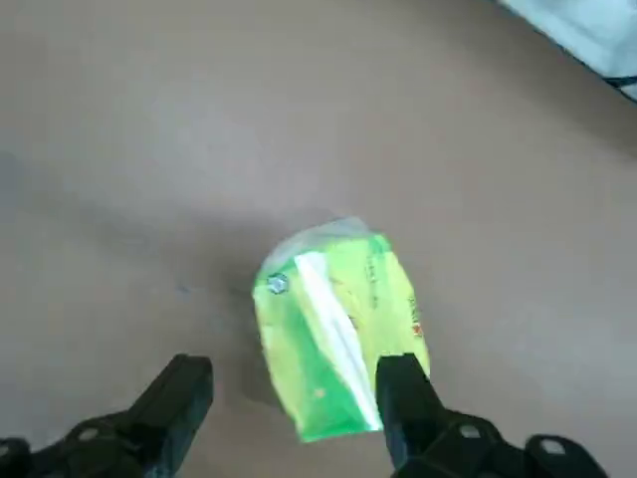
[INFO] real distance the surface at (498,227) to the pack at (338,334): 17.0 cm
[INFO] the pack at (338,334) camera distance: 24.8 cm
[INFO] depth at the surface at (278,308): 25.9 cm
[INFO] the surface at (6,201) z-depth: 26.5 cm
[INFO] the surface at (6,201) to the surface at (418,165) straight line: 30.0 cm
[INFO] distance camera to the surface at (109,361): 28.1 cm
